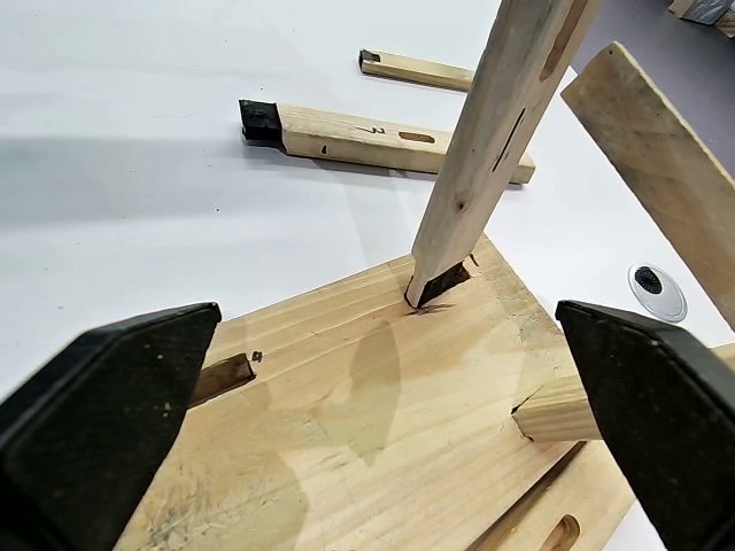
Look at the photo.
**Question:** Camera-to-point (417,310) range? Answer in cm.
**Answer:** 19.7 centimetres

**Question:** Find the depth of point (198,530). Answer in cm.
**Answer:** 12.3 centimetres

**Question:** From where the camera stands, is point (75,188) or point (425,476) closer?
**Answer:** Point (425,476)

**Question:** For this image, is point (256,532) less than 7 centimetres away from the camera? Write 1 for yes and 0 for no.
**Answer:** 0

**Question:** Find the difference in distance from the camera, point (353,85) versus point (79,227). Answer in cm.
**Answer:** 13.5 centimetres

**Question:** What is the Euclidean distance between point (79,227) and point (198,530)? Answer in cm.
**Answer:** 17.1 centimetres

